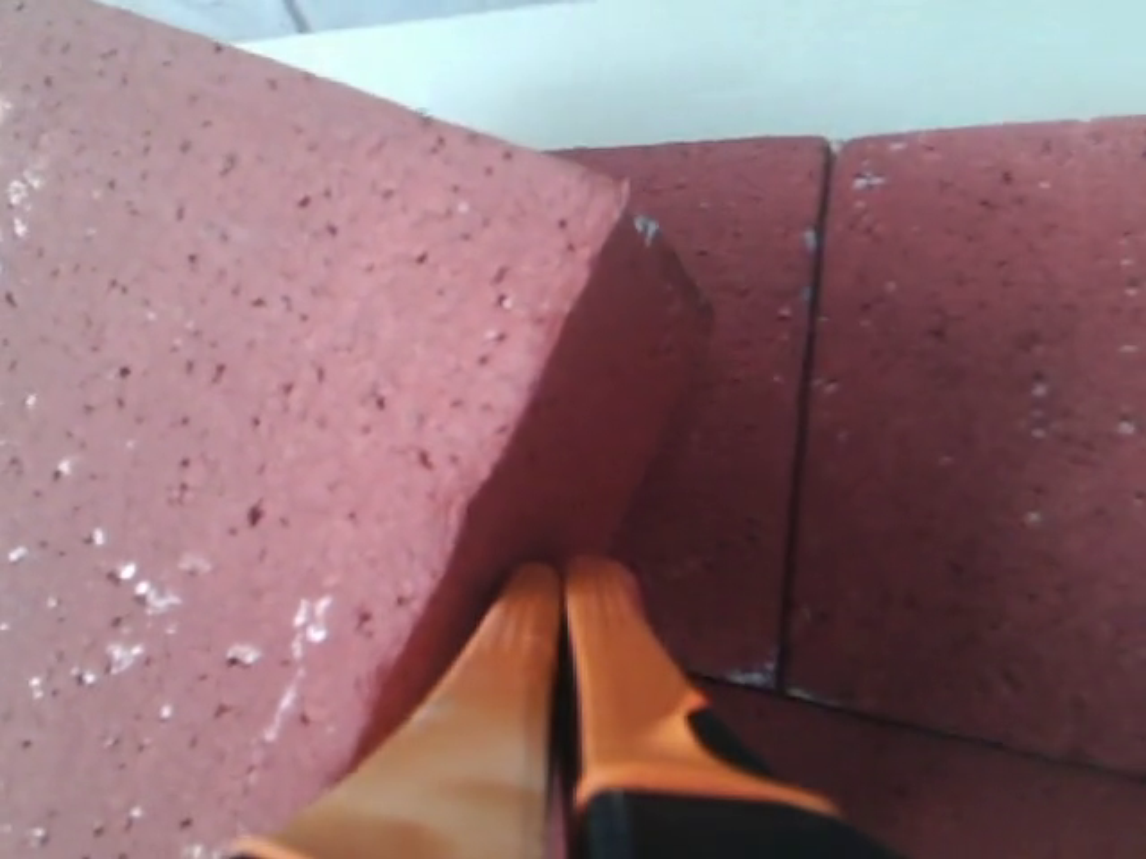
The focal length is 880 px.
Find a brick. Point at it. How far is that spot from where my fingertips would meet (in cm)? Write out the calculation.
Where the fingertips would meet: at (566, 626), depth ≈ 12.0 cm
Brick: at (973, 586), depth ≈ 16.0 cm
Forward = object depth − fingertip depth = 16.0 − 12.0 = 4.0 cm
Right of the fingertips ≈ 7.3 cm
Down from the fingertips ≈ 0.3 cm
Distance = √(forward² + right² + down²) = √(4.0² + 7.3² + 0.3²) = 8.3 cm
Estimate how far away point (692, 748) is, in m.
0.07
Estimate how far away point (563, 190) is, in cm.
10.8
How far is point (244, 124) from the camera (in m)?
0.12
